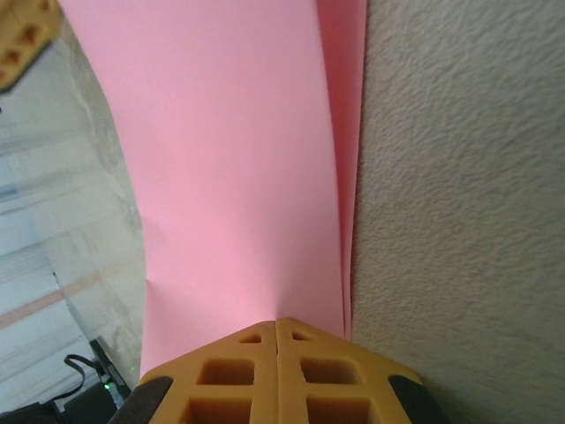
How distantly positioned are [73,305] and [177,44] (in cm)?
63.5

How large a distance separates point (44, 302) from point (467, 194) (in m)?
0.81

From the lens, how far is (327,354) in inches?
2.82

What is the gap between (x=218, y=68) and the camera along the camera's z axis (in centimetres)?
6.9

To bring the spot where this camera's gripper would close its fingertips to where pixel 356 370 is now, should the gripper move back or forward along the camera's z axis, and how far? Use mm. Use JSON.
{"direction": "back", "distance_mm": 25}

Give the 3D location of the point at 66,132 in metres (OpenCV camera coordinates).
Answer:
(-0.112, -0.040, 0.180)

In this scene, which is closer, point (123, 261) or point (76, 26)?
point (76, 26)

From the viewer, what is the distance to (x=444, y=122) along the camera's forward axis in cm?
4.3

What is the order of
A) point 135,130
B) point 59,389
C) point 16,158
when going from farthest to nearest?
point 59,389, point 16,158, point 135,130

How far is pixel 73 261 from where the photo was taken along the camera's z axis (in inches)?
14.36

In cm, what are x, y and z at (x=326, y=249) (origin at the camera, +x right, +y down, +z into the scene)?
(0.9, 0.8, 6.6)

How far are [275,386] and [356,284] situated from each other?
2.3 cm

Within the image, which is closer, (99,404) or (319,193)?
(319,193)

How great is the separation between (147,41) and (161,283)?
97mm

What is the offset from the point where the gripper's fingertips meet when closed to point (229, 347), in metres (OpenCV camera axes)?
(-0.012, -0.004, -0.019)

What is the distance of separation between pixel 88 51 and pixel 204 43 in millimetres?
63

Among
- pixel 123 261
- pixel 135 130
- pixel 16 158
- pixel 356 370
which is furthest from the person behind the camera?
pixel 16 158

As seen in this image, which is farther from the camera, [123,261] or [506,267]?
[123,261]

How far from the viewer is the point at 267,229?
77 mm

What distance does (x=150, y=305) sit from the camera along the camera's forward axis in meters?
0.16

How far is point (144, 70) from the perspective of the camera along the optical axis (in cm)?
9.0

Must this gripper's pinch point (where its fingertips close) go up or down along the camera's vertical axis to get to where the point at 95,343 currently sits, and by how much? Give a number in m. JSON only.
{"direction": "down", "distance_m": 0.172}

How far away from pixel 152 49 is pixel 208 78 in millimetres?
22

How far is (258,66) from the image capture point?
6.1 cm

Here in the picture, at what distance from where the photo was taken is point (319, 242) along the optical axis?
0.219 feet

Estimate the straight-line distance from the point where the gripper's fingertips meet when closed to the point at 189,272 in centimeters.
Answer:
4.4

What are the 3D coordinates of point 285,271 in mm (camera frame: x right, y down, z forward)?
(1, 14, 79)
